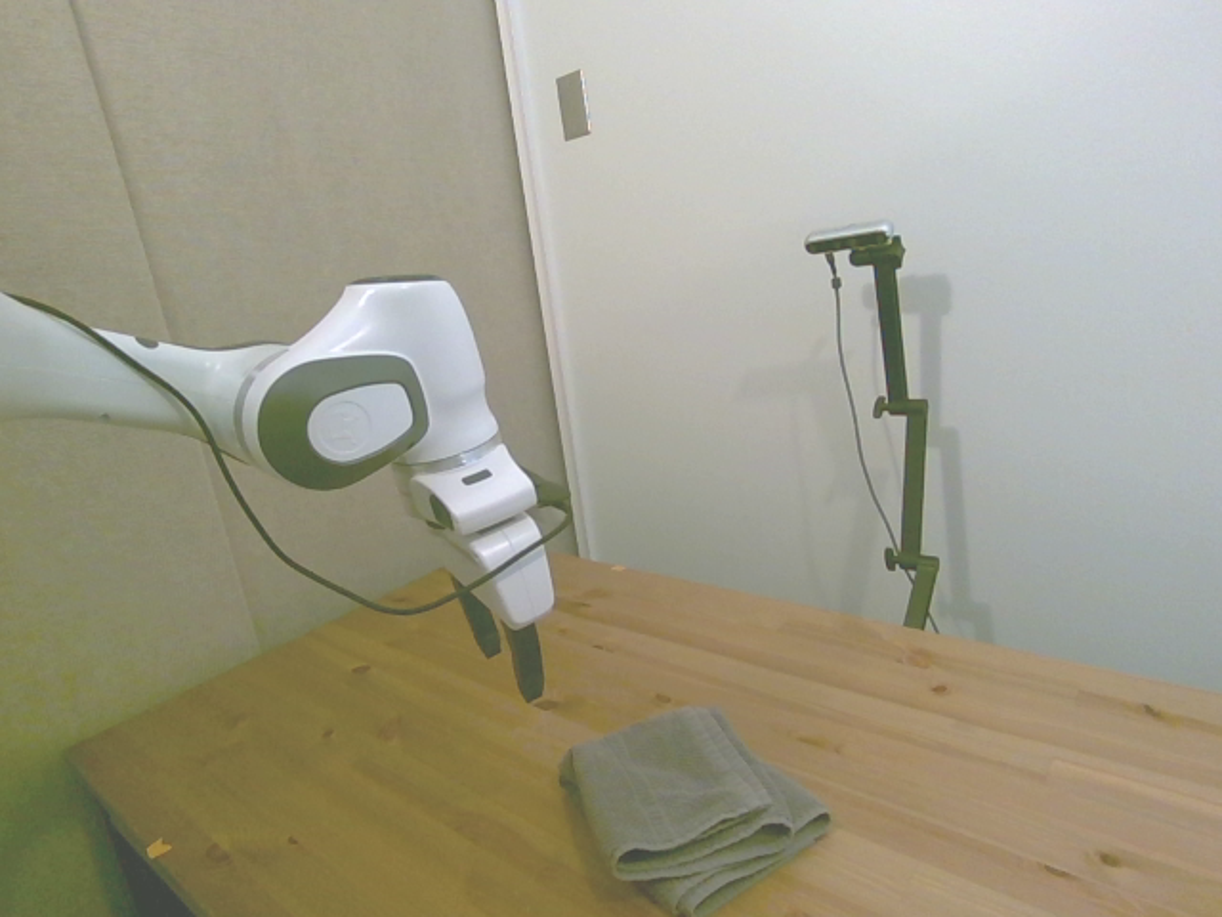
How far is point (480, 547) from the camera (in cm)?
53.0
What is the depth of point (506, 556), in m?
0.54
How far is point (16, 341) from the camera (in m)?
0.40
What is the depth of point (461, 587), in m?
0.67
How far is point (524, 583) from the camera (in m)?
0.54
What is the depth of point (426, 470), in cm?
55.7
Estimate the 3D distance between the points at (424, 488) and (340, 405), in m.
0.10
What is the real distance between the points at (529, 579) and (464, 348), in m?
0.17
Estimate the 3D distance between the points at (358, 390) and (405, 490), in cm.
11.4
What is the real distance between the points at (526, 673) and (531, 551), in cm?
13.2
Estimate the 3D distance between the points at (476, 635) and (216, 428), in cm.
28.5
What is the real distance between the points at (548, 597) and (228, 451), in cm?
25.8
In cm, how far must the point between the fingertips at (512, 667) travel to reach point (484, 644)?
4.2
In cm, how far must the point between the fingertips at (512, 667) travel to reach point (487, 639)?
4.3
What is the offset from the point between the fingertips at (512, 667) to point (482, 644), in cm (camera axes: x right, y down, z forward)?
-3.2, -1.4, 2.5
